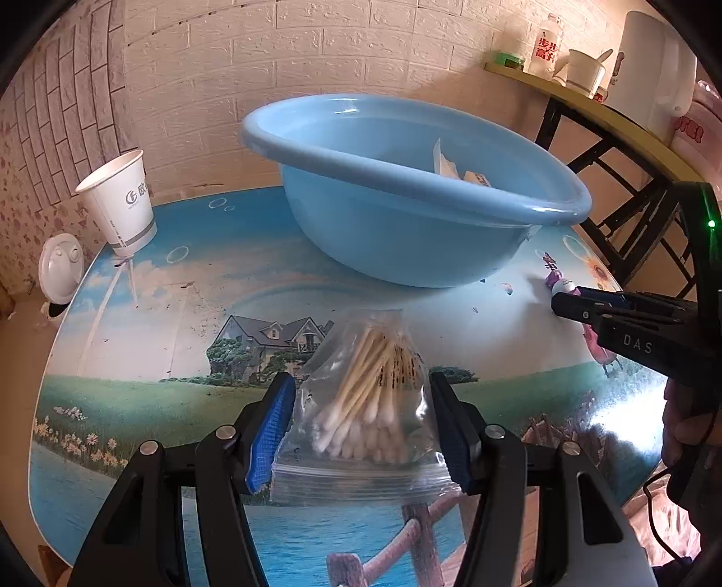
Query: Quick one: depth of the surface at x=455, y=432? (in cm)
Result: 7.5 centimetres.
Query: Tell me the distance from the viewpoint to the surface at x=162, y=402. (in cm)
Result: 11.8 centimetres.
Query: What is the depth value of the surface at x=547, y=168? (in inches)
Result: 6.9 inches.
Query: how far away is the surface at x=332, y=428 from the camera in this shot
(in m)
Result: 0.087 metres.
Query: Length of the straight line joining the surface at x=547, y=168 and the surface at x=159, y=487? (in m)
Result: 0.298 metres.
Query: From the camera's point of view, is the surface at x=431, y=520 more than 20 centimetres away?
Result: No.
